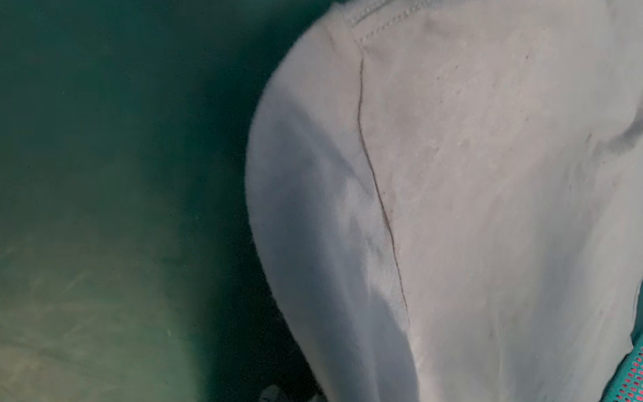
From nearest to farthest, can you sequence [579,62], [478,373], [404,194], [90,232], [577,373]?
[90,232], [404,194], [579,62], [478,373], [577,373]

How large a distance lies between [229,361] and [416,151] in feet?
0.387

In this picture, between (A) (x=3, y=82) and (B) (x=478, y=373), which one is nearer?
(A) (x=3, y=82)

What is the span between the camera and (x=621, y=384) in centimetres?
64.2

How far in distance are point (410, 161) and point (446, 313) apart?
0.352ft

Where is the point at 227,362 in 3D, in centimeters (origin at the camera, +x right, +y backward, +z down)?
(-3.7, -19.2, 6.2)

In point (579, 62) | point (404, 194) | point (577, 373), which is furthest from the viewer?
point (577, 373)

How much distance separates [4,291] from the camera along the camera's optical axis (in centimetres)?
14.1

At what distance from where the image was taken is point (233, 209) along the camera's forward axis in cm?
17.4

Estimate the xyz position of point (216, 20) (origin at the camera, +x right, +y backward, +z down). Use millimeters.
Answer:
(-32, -153, -53)

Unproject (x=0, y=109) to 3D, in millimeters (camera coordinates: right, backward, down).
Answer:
(-79, -130, -21)

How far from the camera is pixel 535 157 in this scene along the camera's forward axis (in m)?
0.287

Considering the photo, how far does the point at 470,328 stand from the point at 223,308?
0.184 m

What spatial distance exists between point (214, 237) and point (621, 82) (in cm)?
34.8

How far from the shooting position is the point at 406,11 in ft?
0.601

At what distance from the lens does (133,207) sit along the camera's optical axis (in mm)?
155

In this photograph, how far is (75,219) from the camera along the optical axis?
0.481 ft

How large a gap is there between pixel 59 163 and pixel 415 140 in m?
0.135

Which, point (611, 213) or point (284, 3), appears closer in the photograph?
point (284, 3)

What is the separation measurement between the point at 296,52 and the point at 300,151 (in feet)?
0.106

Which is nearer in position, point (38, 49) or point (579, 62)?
point (38, 49)

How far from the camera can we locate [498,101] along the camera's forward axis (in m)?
0.239

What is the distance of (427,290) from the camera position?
0.820 ft
